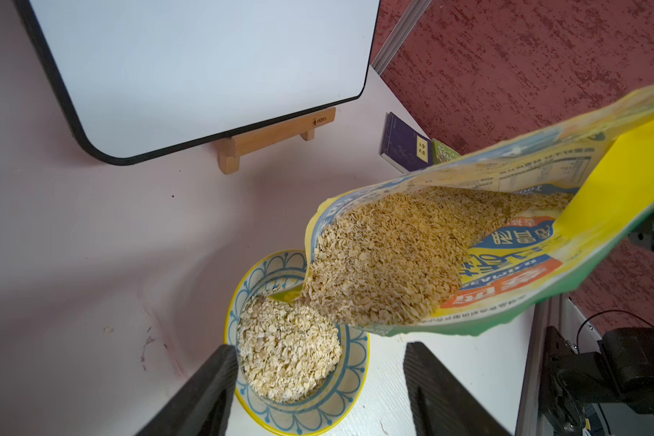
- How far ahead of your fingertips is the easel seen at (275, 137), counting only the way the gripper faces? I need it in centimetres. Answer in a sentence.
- The approach depth from the fingertips to the easel seen at (275, 137) is about 23.0cm.
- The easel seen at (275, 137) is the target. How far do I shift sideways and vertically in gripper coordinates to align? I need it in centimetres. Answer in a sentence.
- Aligning the claw with the easel seen at (275, 137) in the gripper's frame takes 5.2cm to the left and 3.5cm up.
